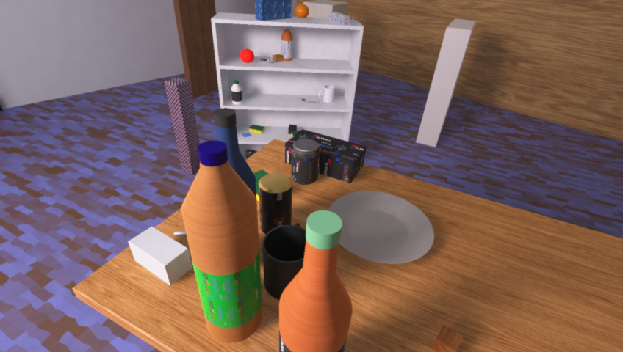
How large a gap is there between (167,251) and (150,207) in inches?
52.92

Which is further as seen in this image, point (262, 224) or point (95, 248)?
point (95, 248)

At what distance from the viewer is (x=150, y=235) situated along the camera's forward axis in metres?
0.582

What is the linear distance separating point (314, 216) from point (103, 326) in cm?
130.0

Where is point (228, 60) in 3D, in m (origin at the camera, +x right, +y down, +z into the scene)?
(-0.457, -0.640, 1.768)

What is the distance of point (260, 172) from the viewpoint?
2.697ft

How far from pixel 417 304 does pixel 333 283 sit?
0.326 m

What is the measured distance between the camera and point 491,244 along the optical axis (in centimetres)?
68.5

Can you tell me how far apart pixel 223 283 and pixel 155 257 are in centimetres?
20.8

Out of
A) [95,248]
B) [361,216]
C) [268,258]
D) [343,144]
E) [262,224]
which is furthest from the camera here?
[95,248]

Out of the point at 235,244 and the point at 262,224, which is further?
the point at 262,224

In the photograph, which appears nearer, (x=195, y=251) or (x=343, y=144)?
(x=195, y=251)

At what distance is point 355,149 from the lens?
0.868 m

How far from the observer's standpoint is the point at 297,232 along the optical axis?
0.564 m

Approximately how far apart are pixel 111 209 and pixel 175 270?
1.431 m

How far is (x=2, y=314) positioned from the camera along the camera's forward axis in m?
1.196

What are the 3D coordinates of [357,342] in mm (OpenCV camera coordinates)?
(71, 256, 491)

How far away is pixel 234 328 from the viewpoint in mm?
460

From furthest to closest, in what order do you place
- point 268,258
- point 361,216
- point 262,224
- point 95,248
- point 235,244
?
point 95,248 → point 361,216 → point 262,224 → point 268,258 → point 235,244

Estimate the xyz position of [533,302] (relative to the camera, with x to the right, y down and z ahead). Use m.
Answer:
(0.394, 0.226, 0.569)

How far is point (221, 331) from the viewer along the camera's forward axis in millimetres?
464

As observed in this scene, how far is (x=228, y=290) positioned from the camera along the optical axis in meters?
0.411

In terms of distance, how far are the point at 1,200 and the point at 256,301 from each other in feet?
6.669
